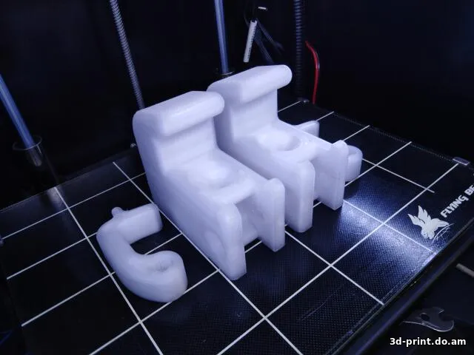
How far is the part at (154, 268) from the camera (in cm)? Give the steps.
Endpoints: (118, 207), (165, 302)
Physical size: about 5.4 cm
Size in pixels = sqrt((165 - 118)^2 + (302 - 207)^2) = 106 px
Focal length: about 360 px
Depth = focal length * physical size / size in pixels = 360 * 5.4 / 106 = 18.3 cm
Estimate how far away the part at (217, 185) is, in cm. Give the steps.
Endpoints: (134, 114), (245, 273)
Physical size: about 10.1 cm
Size in pixels = sqrt((245 - 134)^2 + (273 - 114)^2) = 194 px
Depth = focal length * physical size / size in pixels = 360 * 10.1 / 194 = 18.7 cm
